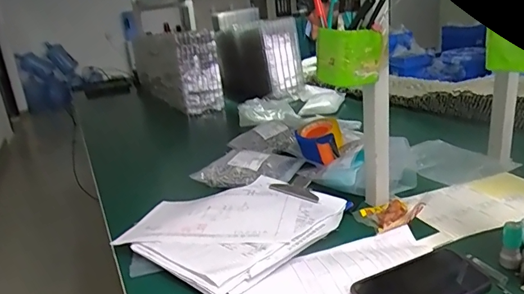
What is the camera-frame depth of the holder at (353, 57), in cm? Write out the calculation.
Opposite edges: (316, 55), (381, 55)
True span across the view ≈ 9.8 cm
Apparent span = 381 - 316 = 65 px
Focal length ≈ 430 px
Depth = focal length * true span / apparent span = 430 * 9.8 / 65 = 64.8 cm
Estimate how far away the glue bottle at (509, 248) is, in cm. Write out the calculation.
Opposite edges: (512, 221), (509, 270)
True span across the view ≈ 6.3 cm
Apparent span = sqrt((512 - 509)^2 + (270 - 221)^2) = 49 px
Depth = focal length * true span / apparent span = 430 * 6.3 / 49 = 55.3 cm
